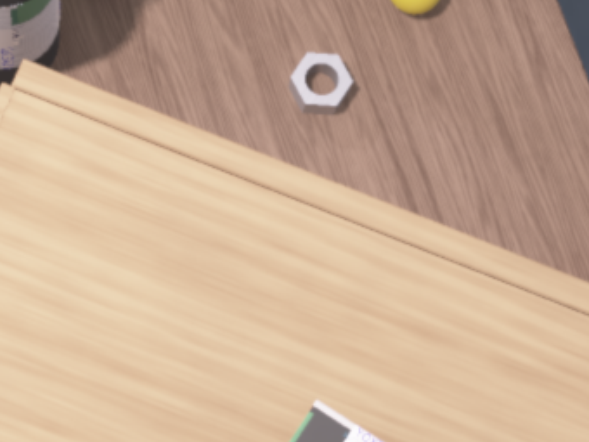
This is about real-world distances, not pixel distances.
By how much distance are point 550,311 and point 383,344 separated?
0.076 m

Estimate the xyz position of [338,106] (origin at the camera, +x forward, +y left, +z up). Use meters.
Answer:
(1.588, -0.032, 0.082)

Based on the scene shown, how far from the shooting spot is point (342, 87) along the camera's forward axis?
61.95 inches

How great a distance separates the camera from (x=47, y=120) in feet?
3.187

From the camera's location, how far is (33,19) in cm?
146.7

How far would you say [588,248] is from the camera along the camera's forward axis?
1.578 m

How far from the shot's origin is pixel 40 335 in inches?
37.14

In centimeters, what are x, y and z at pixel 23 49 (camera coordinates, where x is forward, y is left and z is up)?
(150.6, 18.3, 11.6)

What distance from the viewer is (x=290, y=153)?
1577 mm

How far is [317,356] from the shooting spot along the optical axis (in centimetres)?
95.2

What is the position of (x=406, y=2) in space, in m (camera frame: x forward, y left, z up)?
(1.589, -0.080, 0.156)

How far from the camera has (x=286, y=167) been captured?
976mm

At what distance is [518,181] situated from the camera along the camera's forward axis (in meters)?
1.588
